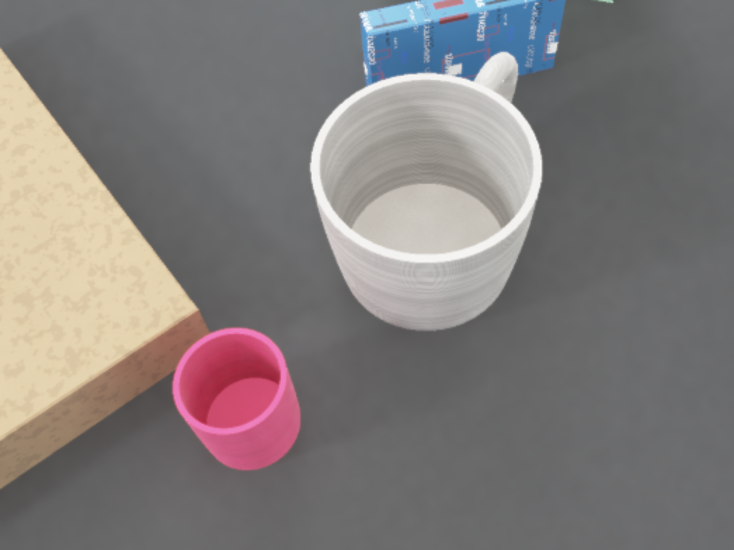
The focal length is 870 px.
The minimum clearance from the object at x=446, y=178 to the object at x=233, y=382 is 3.9 centimetres.
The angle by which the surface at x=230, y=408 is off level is 0 deg.
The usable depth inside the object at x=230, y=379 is 4.0 centimetres.
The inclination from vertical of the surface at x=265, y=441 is 1 deg.
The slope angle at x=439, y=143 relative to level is 85 deg.
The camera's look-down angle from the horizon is 62 deg.
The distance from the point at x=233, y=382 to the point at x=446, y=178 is 12.4 centimetres.
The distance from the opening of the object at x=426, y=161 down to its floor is 6.3 centimetres.
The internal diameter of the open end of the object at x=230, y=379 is 3.4 centimetres.
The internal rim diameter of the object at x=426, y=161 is 7.7 centimetres.
